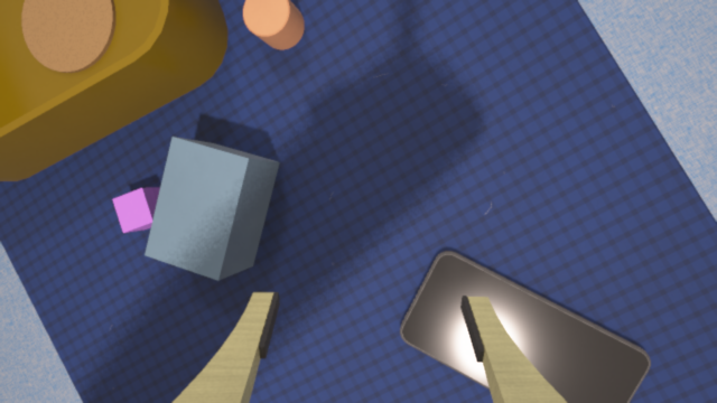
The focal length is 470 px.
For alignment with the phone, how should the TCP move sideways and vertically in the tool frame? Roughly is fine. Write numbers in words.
Right by twelve centimetres; down by twelve centimetres.
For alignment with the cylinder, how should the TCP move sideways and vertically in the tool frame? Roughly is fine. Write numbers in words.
Left by six centimetres; up by seven centimetres.
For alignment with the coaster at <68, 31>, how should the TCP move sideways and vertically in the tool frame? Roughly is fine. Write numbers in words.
Left by twenty-five centimetres; up by five centimetres.
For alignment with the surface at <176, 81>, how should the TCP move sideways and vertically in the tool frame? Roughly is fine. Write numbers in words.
Left by fourteen centimetres; up by two centimetres.
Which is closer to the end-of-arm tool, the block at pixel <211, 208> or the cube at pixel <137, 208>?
The block.
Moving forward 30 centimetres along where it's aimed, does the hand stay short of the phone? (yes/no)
No.
